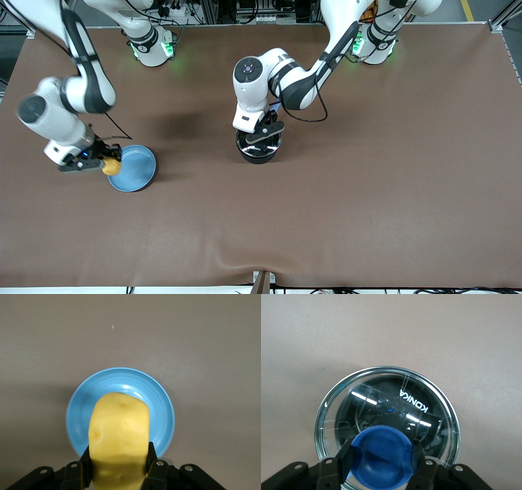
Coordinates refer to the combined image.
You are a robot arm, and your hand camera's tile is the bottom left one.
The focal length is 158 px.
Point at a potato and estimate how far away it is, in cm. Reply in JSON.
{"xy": [118, 428], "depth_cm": 12.6}
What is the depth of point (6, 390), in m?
0.304
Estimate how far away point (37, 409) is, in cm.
30.6
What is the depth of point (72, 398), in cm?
28.6
